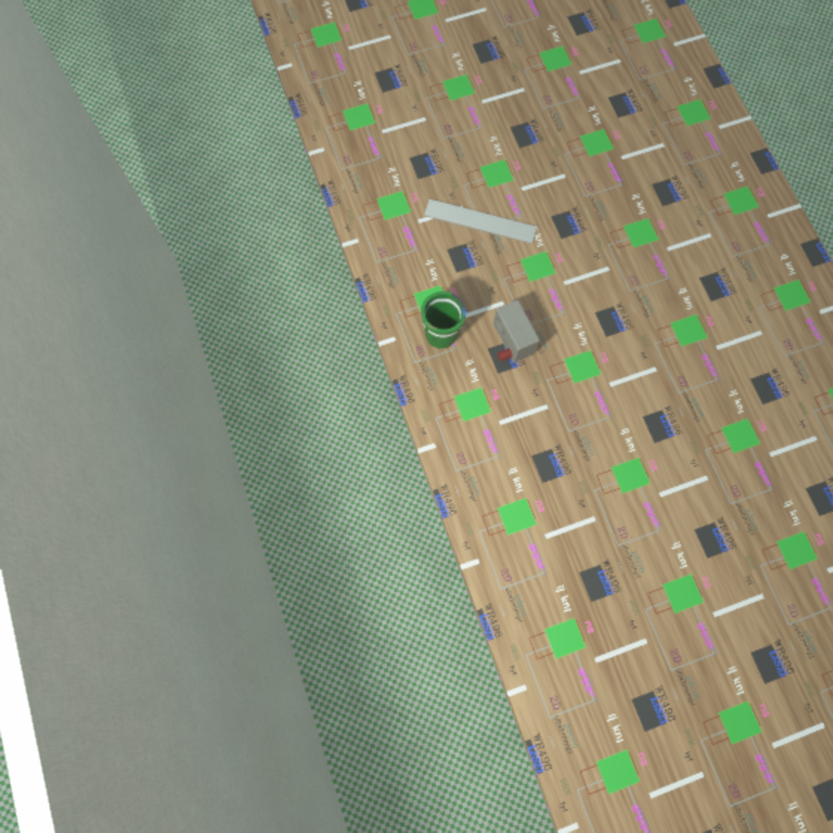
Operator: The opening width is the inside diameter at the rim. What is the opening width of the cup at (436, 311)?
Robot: 1.9 in
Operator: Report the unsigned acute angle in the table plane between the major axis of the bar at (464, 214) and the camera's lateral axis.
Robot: 16 degrees
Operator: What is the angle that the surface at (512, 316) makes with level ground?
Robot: 1 degree
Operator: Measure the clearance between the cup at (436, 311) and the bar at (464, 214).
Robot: 5.7 in
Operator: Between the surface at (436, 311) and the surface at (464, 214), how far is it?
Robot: 6.7 in
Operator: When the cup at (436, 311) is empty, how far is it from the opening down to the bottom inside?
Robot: 2.8 in
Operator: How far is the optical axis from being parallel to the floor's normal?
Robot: 17 degrees
